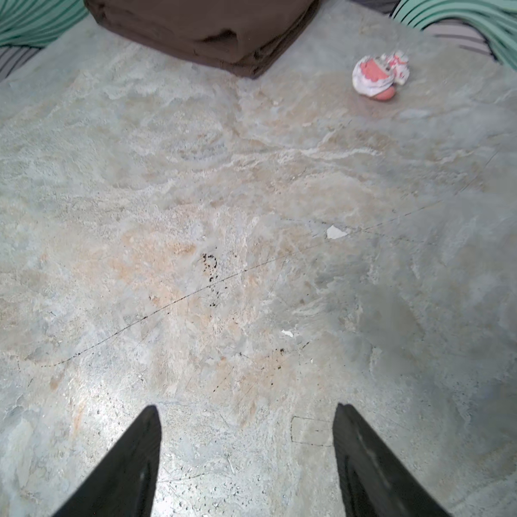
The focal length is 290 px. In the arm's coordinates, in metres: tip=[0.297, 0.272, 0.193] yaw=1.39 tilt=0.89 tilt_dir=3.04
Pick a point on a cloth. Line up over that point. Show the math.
Cloth: at (227, 35)
Going straight down, the gripper lands at: (261, 401)
Error right in the image ≈ -0.031 m
Error up in the image ≈ 0.399 m
Image right, in the arm's axes = (cos(yaw), sin(yaw)) = (cos(1.39), sin(1.39)) = (0.180, 0.984)
Image up, in the arm's axes = (-sin(yaw), cos(yaw)) = (-0.984, 0.180)
Move = error right * image right + error up * image up = -0.031 * (0.180, 0.984) + 0.399 * (-0.984, 0.180) = (-0.398, 0.041) m
New position = tip + move = (0.297, 0.272) + (-0.398, 0.041) = (-0.101, 0.313) m
Distance to move = sqrt((-0.398)^2 + 0.041^2) = 0.400 m
Already lined up (within 0.02 m)? 0.400 >= 0.02, so no
